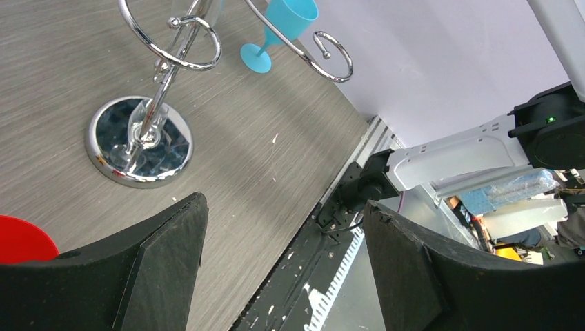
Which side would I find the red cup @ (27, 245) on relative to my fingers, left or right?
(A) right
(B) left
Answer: B
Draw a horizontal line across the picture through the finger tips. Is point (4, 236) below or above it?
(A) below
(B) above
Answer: A
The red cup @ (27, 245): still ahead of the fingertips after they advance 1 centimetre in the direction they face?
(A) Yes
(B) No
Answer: A
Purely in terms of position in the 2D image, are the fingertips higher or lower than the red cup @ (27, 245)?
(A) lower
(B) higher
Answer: B
